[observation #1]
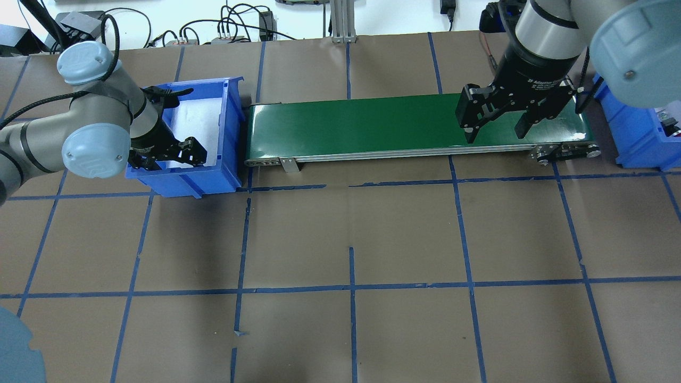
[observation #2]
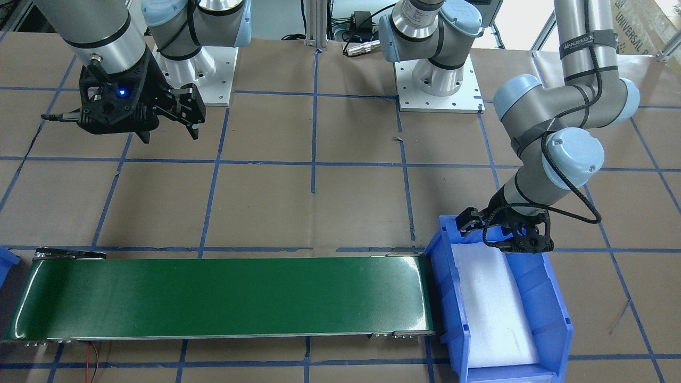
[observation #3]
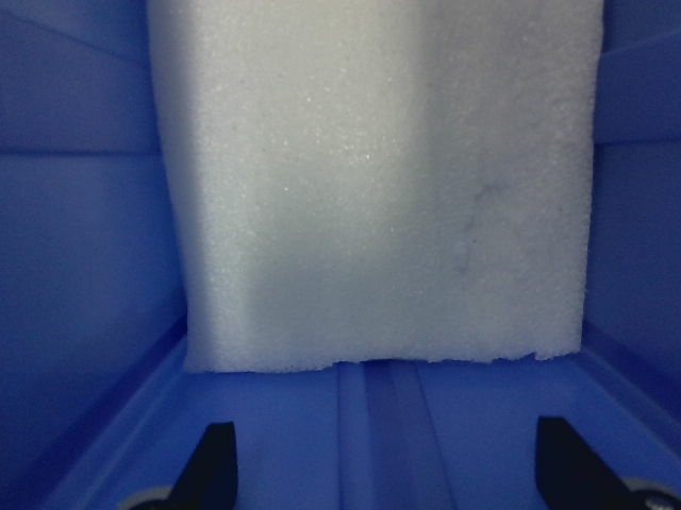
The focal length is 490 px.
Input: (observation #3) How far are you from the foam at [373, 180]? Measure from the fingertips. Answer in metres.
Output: Close to 0.092 meters.
